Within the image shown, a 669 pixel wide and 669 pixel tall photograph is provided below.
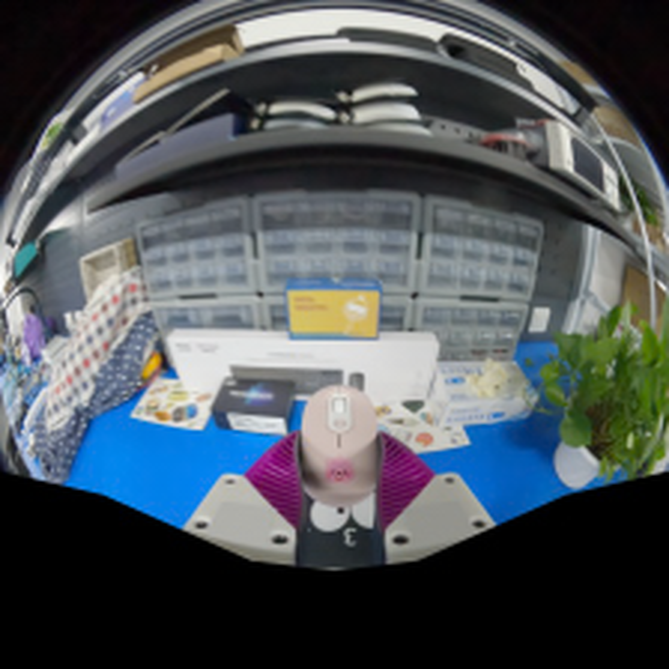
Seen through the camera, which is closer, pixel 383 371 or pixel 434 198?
pixel 434 198

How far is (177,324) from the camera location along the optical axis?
52.5 cm

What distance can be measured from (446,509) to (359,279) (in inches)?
16.16

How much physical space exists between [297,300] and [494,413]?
42.4cm

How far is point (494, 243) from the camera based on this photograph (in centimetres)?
40.9

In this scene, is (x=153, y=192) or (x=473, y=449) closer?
(x=473, y=449)

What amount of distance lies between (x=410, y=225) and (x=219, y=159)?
1.048ft

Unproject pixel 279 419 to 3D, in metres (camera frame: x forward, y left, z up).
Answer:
(0.414, 0.093, -0.144)

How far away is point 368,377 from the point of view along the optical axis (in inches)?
19.03

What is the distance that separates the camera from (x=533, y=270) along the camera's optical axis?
1.393 feet

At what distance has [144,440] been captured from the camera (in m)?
0.386

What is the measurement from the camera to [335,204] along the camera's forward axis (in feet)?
1.295

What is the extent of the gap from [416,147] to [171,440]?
0.614 metres

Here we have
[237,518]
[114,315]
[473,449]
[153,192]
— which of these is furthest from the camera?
[114,315]

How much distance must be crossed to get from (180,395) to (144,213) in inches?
21.09

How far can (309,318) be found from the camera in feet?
1.404

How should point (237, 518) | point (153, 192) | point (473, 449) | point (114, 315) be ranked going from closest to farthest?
point (237, 518) < point (473, 449) < point (153, 192) < point (114, 315)

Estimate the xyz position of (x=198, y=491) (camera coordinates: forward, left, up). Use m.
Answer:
(0.317, 0.219, -0.253)

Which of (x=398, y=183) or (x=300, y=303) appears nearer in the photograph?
(x=300, y=303)

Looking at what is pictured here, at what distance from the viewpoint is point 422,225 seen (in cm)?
40.6

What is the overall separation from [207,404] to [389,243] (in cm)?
48.5

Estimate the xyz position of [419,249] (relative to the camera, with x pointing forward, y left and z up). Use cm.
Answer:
(43.1, -15.0, 15.0)

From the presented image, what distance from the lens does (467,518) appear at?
0.206 feet
